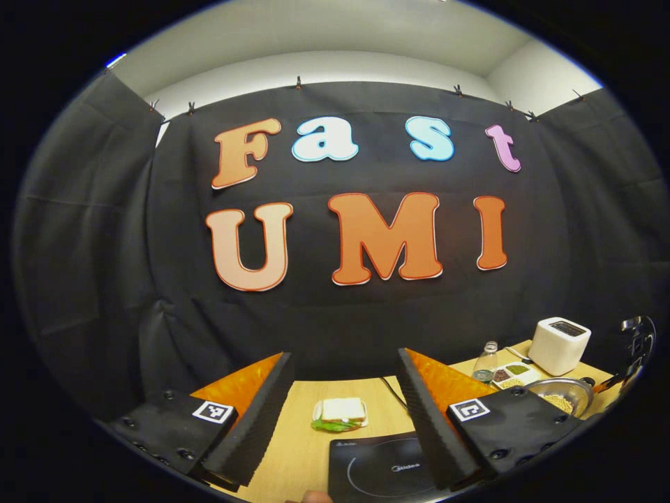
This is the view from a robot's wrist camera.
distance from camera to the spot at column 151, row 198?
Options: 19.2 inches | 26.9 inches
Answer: 26.9 inches
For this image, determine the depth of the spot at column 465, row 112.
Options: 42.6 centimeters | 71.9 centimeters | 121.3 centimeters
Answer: 71.9 centimeters
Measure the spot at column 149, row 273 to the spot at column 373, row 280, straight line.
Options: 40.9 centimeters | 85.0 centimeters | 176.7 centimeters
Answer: 85.0 centimeters
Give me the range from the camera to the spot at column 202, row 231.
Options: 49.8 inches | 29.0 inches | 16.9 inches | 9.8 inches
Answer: 29.0 inches
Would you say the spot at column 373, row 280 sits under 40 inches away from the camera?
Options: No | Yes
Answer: Yes
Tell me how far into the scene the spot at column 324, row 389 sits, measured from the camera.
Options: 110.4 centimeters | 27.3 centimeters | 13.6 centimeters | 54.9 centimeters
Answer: 54.9 centimeters
